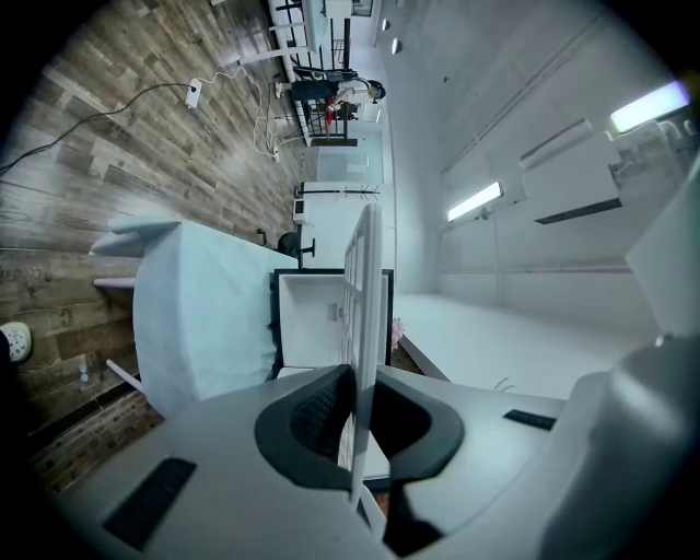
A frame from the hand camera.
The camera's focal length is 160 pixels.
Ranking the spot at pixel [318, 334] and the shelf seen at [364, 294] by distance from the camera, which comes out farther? The spot at pixel [318, 334]
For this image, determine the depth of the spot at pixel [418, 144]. 123.9 in
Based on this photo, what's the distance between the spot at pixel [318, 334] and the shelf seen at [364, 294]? 30.5 in
